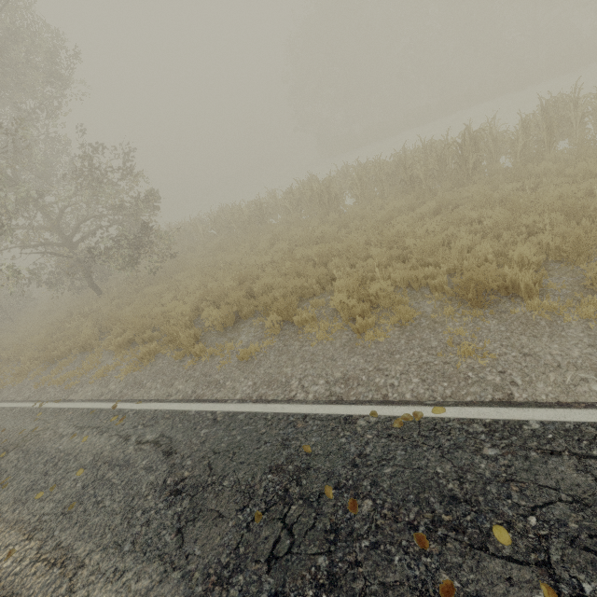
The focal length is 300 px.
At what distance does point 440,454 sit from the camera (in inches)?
127

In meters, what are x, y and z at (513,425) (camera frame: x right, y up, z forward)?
(2.32, -1.37, 3.22)

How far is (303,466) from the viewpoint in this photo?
368 cm

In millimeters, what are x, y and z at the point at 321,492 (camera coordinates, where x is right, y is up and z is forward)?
(255, -2167, 3326)

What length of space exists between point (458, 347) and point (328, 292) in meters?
3.96

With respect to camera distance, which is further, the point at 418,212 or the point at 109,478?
the point at 418,212

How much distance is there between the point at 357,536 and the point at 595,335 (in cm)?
395

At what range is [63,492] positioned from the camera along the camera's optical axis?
15.8 ft

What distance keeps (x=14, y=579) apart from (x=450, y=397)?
6037 mm

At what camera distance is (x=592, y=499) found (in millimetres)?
2477

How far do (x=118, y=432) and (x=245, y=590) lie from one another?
4.15 meters

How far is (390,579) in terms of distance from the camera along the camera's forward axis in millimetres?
2500

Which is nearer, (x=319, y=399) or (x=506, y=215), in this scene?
(x=319, y=399)

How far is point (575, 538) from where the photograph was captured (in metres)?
2.32

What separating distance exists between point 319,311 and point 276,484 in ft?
13.3

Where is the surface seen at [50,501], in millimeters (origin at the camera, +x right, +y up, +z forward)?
(-3941, -3229, 4750)

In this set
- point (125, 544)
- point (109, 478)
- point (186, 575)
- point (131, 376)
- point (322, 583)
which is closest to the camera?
point (322, 583)

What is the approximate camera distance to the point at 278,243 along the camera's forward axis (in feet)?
39.6

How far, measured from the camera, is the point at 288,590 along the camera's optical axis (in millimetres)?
2680

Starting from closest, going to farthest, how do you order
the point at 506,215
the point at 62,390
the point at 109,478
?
the point at 109,478 < the point at 506,215 < the point at 62,390

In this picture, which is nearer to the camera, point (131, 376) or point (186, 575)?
point (186, 575)

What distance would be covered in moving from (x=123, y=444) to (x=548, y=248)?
28.8ft
